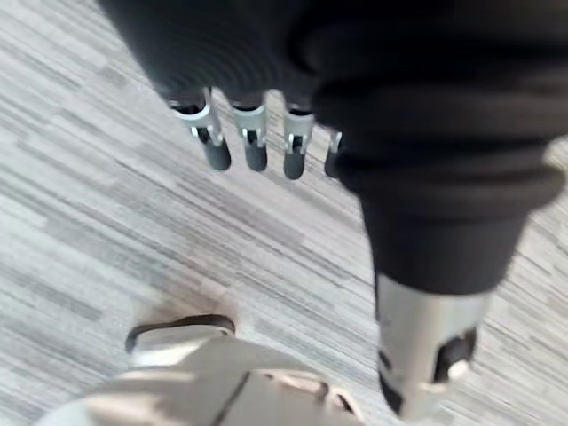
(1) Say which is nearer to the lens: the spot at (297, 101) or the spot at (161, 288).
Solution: spot at (297, 101)
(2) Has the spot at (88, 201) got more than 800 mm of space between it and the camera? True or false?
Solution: false
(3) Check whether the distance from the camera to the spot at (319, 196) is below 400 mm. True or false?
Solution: false
